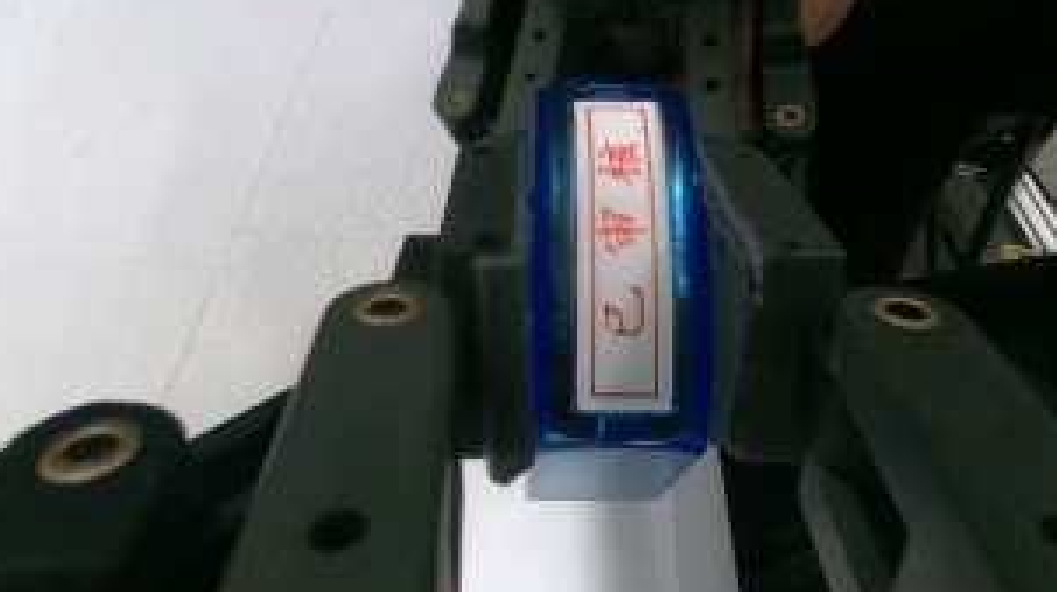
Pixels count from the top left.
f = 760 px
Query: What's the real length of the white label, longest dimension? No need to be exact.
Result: 2 inches.
